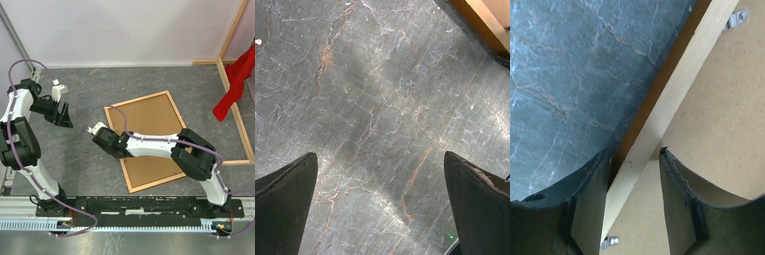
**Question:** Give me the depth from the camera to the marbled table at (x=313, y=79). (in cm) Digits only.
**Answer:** 21.4

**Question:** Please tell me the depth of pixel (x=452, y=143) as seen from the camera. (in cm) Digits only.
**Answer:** 31.0

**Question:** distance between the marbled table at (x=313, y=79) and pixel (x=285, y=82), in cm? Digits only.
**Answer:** 2.5

